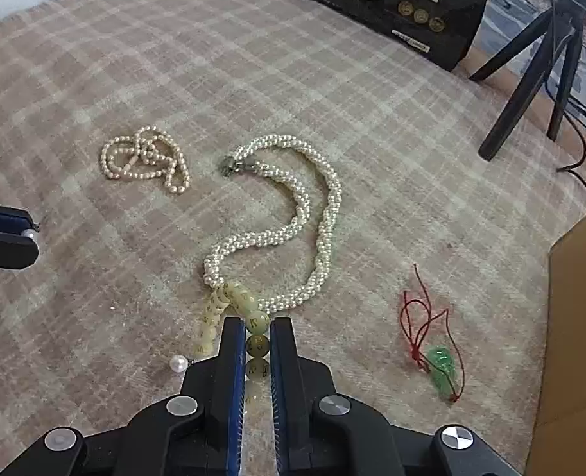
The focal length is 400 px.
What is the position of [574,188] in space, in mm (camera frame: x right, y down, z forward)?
(287, -47, 325)

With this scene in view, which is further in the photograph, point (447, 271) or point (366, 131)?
point (366, 131)

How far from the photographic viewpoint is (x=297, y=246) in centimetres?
23.2

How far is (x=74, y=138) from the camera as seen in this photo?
0.788 ft

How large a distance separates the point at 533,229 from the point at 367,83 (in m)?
0.192

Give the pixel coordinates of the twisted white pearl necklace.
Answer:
[298,238]

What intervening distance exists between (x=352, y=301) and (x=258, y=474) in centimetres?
10.5

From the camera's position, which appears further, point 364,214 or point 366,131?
point 366,131

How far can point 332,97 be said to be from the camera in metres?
0.311

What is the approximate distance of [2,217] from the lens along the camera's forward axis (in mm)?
138

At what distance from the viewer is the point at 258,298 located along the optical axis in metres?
0.208

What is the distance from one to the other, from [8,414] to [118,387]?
0.212 feet

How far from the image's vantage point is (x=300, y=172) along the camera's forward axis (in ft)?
0.862

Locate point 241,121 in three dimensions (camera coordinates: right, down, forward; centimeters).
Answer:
(-3.7, -8.5, 27.7)

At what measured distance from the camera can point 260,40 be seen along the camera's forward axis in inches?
13.46

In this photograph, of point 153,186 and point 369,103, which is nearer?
point 153,186

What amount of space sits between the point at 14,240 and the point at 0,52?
0.945ft

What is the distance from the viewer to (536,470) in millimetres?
165
